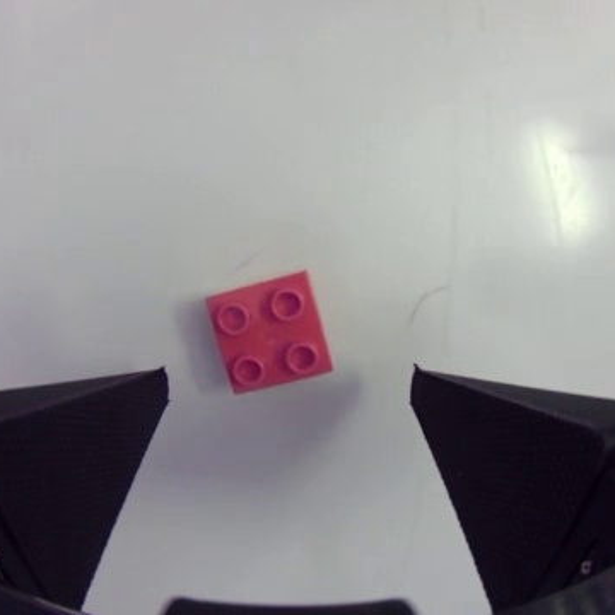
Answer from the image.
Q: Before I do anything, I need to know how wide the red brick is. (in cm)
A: 3.3 cm
